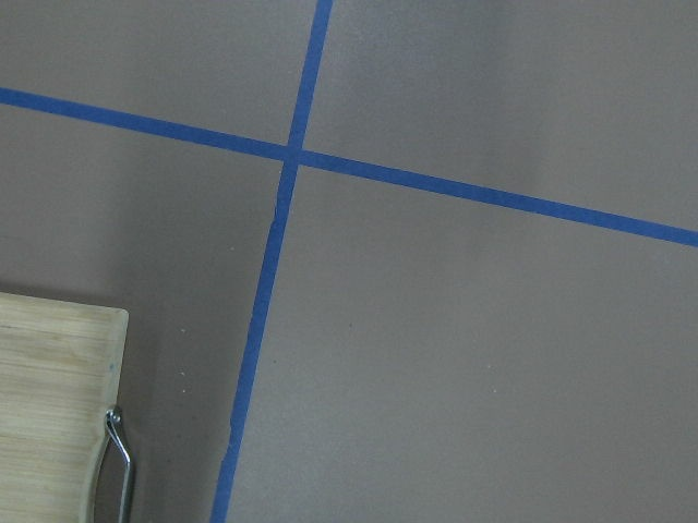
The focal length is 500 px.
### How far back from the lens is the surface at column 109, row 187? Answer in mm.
Around 333 mm.

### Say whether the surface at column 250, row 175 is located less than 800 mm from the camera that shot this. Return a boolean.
True

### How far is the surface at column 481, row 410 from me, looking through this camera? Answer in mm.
Around 347 mm.

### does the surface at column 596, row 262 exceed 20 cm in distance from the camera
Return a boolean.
True

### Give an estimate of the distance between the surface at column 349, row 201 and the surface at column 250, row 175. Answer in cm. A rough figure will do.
Around 7 cm.

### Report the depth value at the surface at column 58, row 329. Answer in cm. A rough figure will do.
Around 32 cm.

